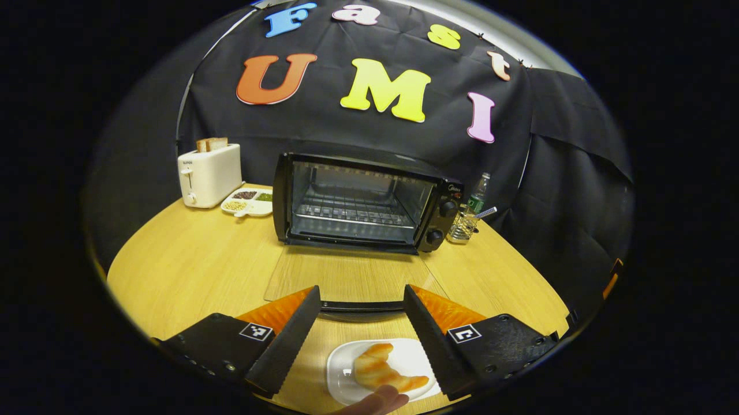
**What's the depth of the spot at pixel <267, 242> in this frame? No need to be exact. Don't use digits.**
Thirty centimetres.

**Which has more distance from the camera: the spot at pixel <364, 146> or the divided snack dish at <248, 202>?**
The spot at pixel <364, 146>.

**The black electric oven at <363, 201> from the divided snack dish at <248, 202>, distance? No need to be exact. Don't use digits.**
Thirty centimetres.

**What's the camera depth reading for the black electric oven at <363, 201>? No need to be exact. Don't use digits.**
Forty-six centimetres.

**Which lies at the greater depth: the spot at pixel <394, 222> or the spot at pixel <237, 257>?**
The spot at pixel <394, 222>.

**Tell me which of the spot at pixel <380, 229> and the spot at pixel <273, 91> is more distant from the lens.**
The spot at pixel <273, 91>.

